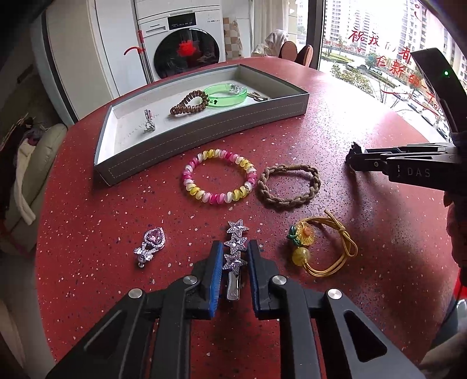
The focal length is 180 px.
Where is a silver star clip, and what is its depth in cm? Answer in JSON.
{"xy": [237, 226], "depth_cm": 13.7}
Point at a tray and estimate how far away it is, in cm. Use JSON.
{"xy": [125, 150], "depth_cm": 15.3}
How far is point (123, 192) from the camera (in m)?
0.169
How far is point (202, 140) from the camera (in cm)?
19.5
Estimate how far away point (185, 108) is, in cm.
22.9
